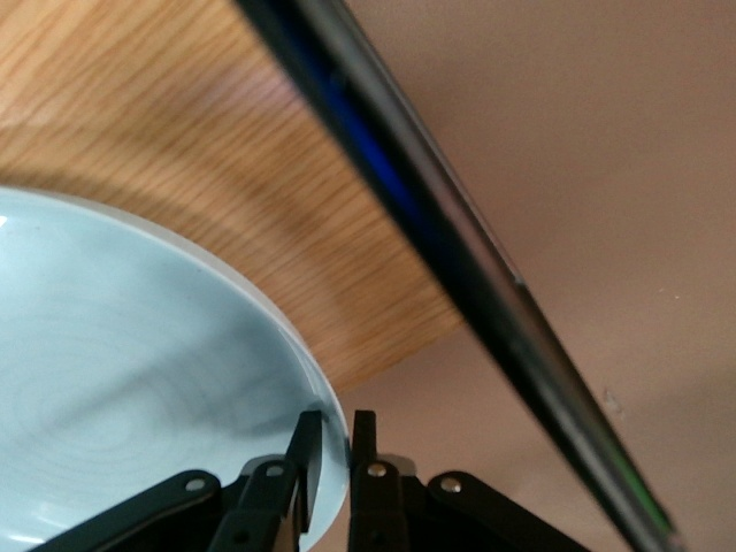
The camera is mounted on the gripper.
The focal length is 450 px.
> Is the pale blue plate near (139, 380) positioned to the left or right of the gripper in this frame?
left
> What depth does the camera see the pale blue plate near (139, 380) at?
152mm
